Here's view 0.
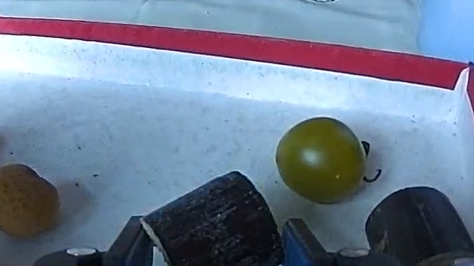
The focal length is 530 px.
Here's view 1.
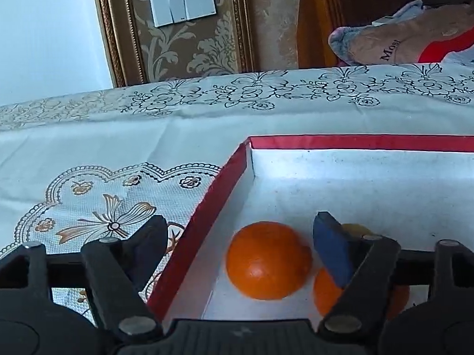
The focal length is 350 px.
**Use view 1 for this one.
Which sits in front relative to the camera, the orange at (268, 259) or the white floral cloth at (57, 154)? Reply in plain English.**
The orange is nearer the lens.

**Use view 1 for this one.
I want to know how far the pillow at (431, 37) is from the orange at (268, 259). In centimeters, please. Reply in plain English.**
Roughly 107.1 centimetres.

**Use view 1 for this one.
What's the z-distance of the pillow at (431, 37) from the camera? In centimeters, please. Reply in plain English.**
Somewhere near 96.6 centimetres.

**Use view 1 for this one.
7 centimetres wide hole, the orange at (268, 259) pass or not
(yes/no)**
yes

